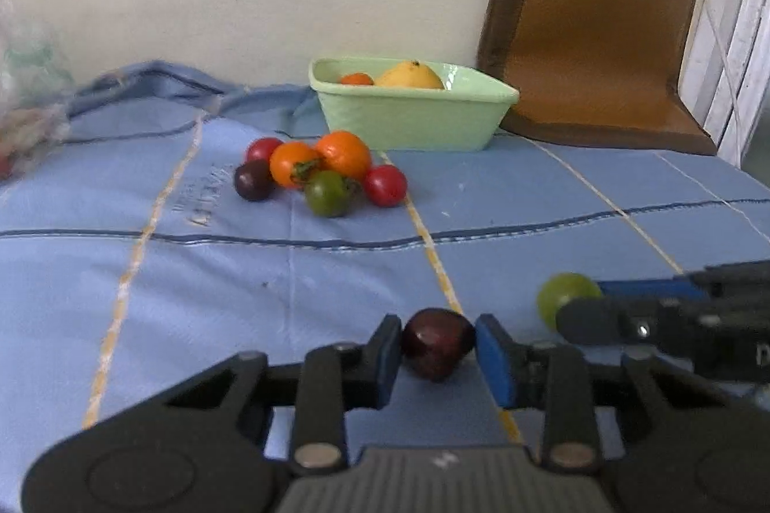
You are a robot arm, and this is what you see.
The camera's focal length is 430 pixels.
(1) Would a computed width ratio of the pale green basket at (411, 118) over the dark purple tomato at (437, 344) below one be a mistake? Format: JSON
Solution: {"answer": "yes"}
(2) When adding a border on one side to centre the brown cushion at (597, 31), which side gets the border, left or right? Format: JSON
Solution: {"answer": "right"}
